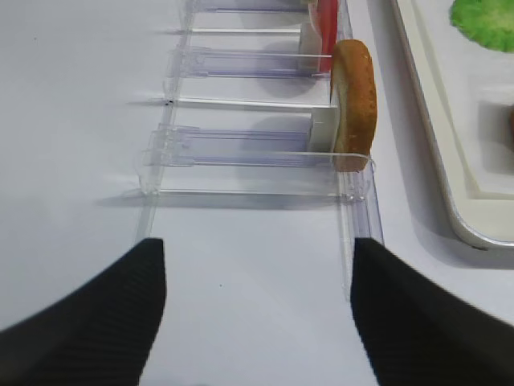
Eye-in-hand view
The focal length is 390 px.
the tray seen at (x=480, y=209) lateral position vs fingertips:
0.170 metres right
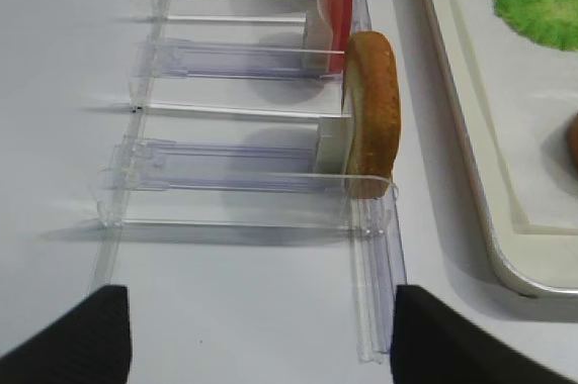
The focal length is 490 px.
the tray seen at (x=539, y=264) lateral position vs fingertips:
0.164 metres right
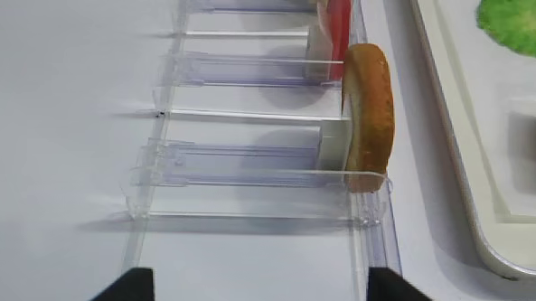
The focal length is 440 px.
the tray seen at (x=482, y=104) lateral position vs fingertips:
0.191 metres right
